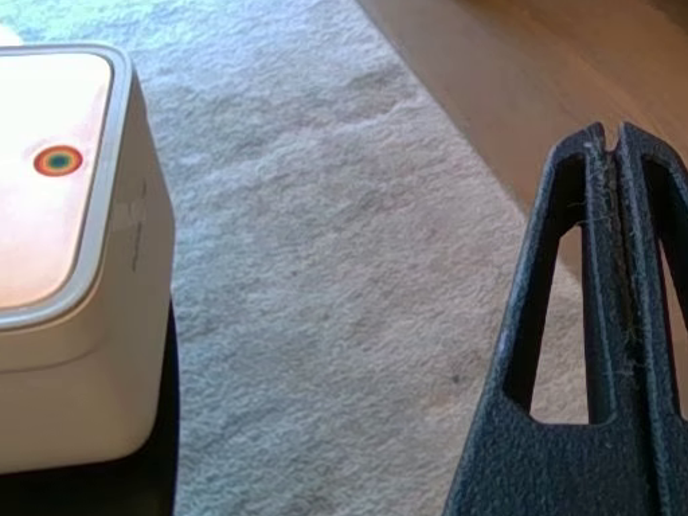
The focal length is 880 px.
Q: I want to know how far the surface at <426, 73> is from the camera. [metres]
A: 1.28 m.
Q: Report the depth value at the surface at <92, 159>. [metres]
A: 0.35 m.
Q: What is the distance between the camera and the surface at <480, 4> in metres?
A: 1.39 m.
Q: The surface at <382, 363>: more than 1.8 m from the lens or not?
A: No.
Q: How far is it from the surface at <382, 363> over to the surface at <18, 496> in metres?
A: 0.58 m.
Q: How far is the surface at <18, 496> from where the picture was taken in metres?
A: 0.41 m.
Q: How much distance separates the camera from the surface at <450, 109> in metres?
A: 1.23 m.
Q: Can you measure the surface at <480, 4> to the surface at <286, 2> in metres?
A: 0.30 m.
